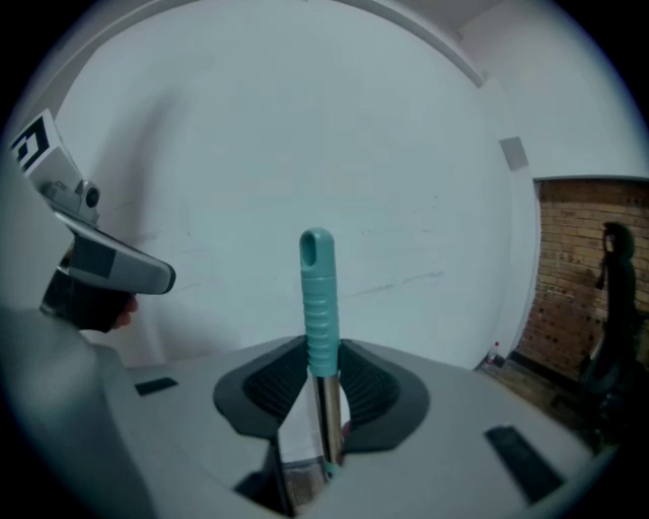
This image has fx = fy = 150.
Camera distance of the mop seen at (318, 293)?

Around 9.8 cm.

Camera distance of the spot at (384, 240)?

Around 30.2 cm.

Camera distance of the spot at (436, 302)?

Around 38.3 cm.

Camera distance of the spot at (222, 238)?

Around 21.9 cm.

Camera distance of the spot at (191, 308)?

Around 21.4 cm.

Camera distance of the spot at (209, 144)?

Around 18.7 cm.

